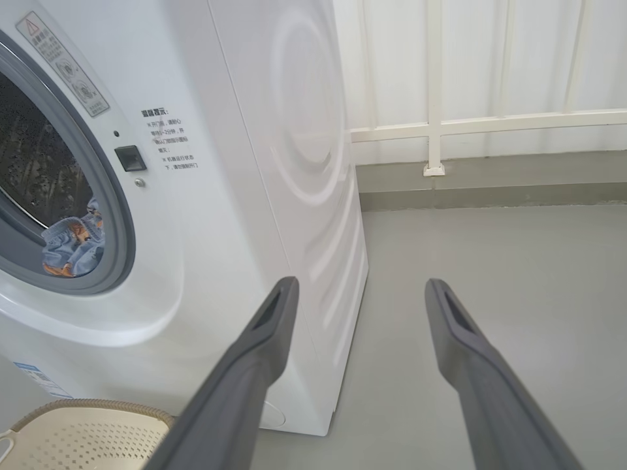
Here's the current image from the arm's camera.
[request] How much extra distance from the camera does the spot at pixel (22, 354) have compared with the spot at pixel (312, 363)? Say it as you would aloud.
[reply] Fifteen centimetres
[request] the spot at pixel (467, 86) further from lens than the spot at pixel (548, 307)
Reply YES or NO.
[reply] YES
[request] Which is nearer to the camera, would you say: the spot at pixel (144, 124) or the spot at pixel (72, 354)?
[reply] The spot at pixel (144, 124)
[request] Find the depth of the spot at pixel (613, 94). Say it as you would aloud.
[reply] Seventy-five centimetres
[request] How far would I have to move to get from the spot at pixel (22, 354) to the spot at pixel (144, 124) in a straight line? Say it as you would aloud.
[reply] Fifty-six centimetres
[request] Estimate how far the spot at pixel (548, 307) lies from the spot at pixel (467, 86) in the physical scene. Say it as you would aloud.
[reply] Sixty-three centimetres
